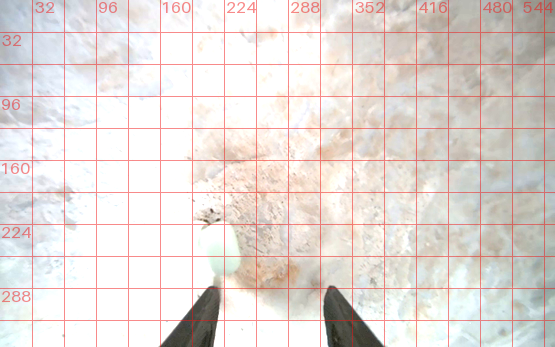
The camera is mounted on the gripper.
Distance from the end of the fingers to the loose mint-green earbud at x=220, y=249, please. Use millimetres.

33 mm.

